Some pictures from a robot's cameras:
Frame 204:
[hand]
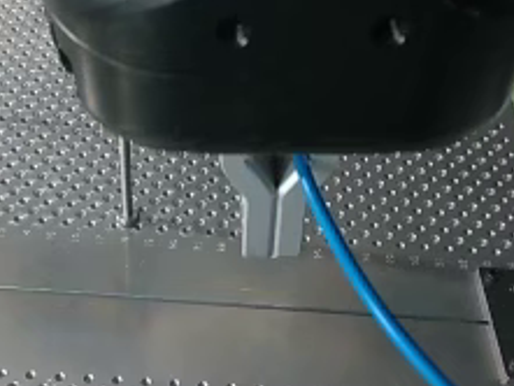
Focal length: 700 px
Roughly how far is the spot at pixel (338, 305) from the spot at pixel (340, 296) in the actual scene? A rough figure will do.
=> roughly 9 mm
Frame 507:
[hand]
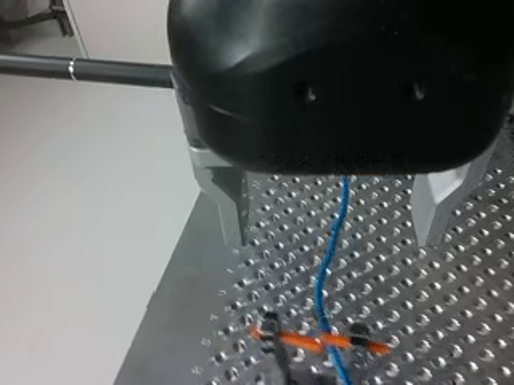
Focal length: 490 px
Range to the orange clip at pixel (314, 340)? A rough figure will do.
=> roughly 314 mm
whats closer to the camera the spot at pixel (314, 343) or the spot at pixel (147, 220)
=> the spot at pixel (314, 343)
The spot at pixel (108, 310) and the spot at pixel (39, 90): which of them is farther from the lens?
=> the spot at pixel (39, 90)
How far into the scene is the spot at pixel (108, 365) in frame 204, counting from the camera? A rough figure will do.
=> roughly 497 mm
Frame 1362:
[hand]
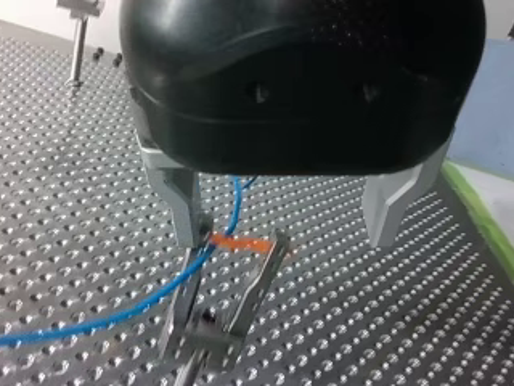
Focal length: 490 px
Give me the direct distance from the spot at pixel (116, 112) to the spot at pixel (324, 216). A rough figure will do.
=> roughly 283 mm
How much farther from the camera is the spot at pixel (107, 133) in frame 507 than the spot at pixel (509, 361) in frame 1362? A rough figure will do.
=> 1273 mm
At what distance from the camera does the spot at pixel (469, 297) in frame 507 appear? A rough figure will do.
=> roughly 336 mm
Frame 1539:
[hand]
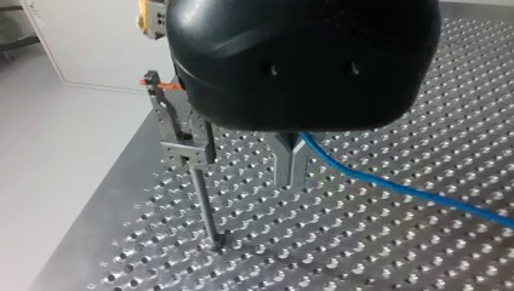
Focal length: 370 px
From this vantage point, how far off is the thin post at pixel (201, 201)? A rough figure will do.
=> roughly 275 mm
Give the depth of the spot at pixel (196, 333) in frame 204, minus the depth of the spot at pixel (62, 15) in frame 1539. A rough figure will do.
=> -870 mm
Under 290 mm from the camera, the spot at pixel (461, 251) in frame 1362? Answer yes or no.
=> no
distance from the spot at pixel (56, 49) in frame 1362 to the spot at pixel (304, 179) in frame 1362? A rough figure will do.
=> roughly 406 mm
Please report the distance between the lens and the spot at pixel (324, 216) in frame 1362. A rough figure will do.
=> roughly 544 mm
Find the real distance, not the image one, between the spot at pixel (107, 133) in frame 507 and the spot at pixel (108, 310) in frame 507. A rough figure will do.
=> roughly 733 mm
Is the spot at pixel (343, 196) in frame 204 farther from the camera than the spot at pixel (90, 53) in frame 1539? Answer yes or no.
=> no
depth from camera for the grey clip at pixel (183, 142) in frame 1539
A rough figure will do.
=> roughly 227 mm
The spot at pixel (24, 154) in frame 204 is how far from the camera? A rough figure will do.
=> roughly 626 mm
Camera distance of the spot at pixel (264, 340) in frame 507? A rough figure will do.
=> roughly 319 mm
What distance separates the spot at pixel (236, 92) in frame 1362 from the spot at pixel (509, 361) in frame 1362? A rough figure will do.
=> roughly 454 mm
